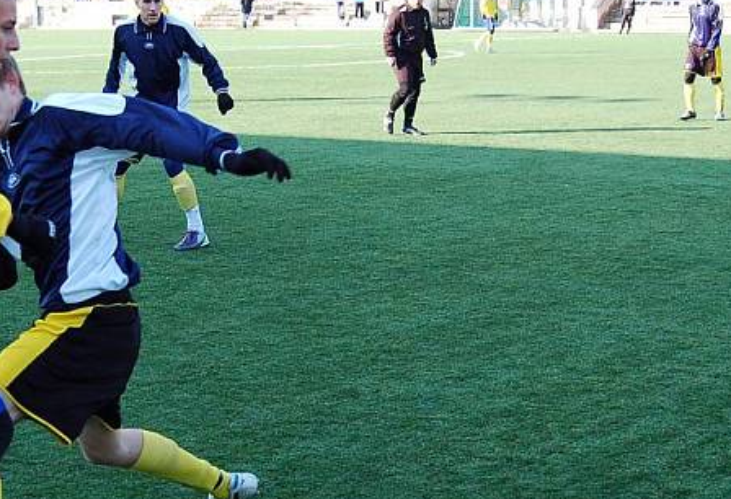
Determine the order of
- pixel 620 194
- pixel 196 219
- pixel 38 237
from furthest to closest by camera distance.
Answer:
pixel 620 194, pixel 196 219, pixel 38 237

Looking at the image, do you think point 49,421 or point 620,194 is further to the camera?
point 620,194

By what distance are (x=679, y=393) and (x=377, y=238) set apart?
14.3 feet

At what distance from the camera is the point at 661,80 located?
27.2 metres

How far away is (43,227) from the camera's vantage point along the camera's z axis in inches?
149

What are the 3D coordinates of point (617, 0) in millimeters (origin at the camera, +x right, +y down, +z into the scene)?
(10008, -9868, 58974)

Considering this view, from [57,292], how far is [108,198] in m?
0.32

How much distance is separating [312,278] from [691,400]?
3331 millimetres

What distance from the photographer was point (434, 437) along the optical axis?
5997 mm

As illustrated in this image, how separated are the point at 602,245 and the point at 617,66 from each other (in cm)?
2223

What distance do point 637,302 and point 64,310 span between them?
4.73m

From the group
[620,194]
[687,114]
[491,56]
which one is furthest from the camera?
[491,56]

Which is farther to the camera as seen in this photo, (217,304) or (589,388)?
(217,304)

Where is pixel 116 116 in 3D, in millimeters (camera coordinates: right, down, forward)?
(-714, -381, 4215)

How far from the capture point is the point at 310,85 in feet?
86.9

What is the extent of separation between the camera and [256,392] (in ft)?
21.8

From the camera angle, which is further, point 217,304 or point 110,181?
point 217,304

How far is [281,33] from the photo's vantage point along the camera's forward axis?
5270cm

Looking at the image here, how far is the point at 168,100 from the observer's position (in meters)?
11.5

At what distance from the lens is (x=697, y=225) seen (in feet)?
36.0

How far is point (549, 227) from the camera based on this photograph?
1096cm

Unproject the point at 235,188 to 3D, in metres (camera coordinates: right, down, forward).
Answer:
(-1.18, -0.56, 13.36)

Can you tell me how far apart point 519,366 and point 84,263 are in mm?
3162
